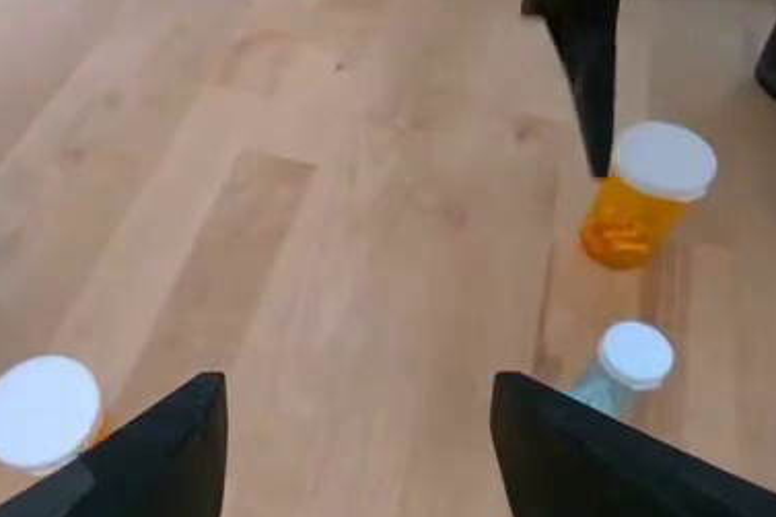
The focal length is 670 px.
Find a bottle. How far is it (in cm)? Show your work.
Position in the image: (630, 367)
Opposite edges: (598, 353), (655, 388)
Size in the image = sqrt((655 - 598)**2 + (388 - 353)**2) = 67 px
Physical size ~ 2.4 cm
Distance from the camera = focal length * physical size / size in the image = 670 * 2.4 / 67 = 24.0 cm
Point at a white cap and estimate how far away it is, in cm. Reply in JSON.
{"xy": [663, 151], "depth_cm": 31.1}
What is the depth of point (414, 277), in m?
0.355
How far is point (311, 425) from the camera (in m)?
0.309
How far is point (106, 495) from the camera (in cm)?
6.6
